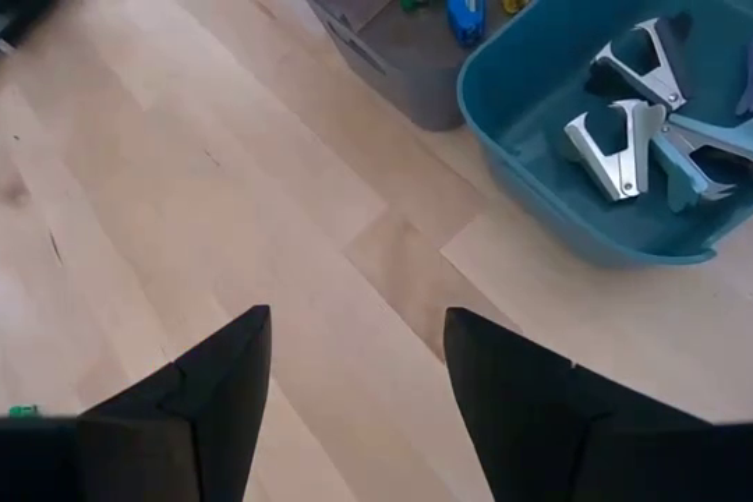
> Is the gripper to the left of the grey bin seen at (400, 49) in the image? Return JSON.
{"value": true}
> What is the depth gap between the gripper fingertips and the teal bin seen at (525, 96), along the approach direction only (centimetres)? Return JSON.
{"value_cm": 20.6}
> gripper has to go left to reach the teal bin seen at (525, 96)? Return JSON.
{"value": false}
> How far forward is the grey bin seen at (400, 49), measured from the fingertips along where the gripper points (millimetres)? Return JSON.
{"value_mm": 282}
